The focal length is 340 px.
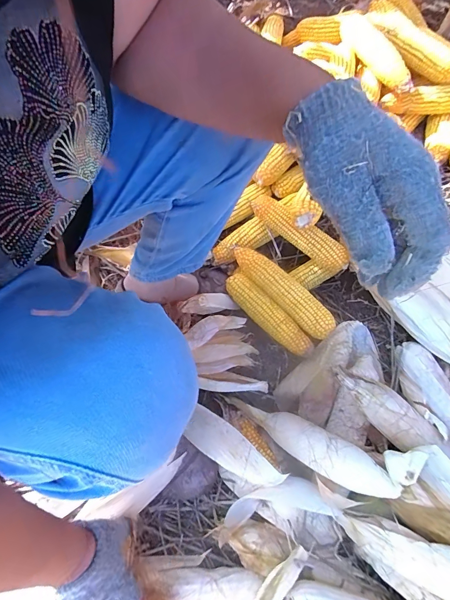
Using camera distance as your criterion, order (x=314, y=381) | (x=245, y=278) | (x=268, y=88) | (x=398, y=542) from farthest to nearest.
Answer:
(x=245, y=278) → (x=314, y=381) → (x=398, y=542) → (x=268, y=88)

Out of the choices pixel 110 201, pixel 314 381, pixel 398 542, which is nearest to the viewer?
pixel 110 201

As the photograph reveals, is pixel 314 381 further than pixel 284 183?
No

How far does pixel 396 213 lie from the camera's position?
0.23 metres

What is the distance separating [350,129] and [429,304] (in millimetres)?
483

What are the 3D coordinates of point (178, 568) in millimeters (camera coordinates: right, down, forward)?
(-69, 399, 498)

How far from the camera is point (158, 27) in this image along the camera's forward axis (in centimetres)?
27.6

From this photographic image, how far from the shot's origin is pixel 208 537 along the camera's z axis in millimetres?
539

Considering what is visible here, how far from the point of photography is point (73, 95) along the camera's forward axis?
0.713ft

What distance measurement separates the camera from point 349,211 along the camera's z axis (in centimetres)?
21.9

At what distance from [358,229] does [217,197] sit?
23.9 cm

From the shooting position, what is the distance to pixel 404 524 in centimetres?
46.9

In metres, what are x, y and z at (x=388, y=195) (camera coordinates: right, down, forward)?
(0.107, -0.068, 0.220)

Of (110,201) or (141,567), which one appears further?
(141,567)

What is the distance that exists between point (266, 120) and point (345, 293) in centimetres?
50.9

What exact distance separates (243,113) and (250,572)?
22.73 inches

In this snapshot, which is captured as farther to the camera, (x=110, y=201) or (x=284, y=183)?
(x=284, y=183)

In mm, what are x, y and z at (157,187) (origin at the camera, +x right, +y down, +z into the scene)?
(-77, -128, 382)

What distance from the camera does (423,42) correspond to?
2.414 ft

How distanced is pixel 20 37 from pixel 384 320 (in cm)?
67.2

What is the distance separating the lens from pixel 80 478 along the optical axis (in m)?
0.18

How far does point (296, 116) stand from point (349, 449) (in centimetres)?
44.6

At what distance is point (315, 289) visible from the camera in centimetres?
71.4
